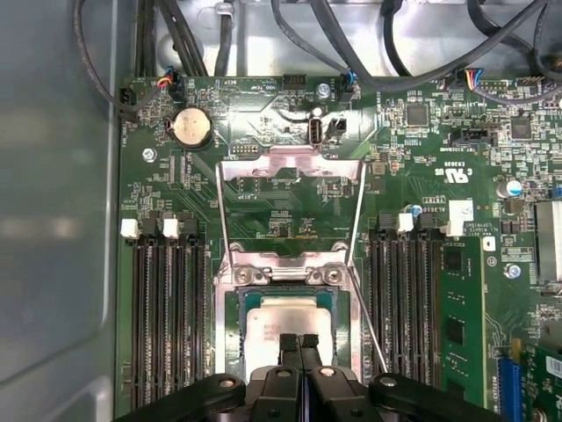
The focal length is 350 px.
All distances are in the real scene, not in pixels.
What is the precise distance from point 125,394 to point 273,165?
14.1 cm

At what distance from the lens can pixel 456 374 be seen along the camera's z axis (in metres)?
0.164

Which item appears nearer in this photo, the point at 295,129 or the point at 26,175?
the point at 26,175

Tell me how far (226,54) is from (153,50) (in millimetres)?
44

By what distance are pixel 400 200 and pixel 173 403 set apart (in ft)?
0.477

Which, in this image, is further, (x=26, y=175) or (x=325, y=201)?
(x=325, y=201)

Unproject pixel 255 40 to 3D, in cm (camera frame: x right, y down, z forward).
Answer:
(-1.4, -10.4, 20.7)

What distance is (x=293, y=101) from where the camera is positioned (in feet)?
0.625

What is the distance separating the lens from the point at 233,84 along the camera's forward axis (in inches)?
7.51

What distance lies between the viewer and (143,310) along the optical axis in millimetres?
179

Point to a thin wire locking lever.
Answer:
(370, 323)

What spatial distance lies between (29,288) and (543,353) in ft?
0.704

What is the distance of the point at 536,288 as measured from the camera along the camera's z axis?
0.606 ft

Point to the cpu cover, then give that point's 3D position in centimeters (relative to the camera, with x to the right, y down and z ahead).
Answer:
(290,164), at (0.6, -2.7, 18.7)

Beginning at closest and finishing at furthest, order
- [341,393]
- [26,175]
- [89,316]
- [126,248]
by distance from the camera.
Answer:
[341,393] → [26,175] → [89,316] → [126,248]

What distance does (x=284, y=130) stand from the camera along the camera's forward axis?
18.9 centimetres

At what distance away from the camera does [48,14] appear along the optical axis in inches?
5.19

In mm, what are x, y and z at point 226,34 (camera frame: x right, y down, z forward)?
(-31, -108, 207)

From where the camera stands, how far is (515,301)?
0.184 metres
